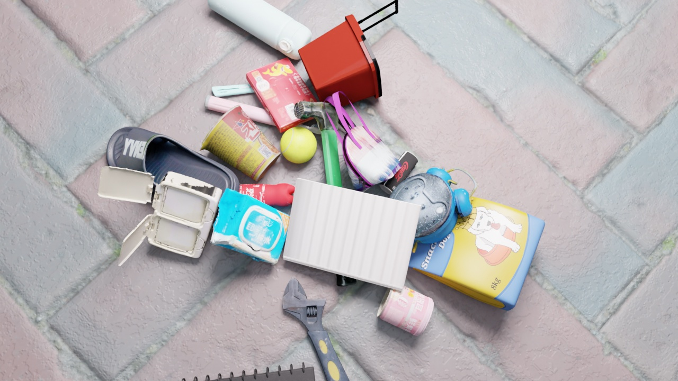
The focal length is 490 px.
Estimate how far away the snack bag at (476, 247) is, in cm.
83.1
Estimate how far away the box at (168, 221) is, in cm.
76.9
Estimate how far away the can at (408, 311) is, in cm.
81.3
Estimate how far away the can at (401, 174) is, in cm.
88.1
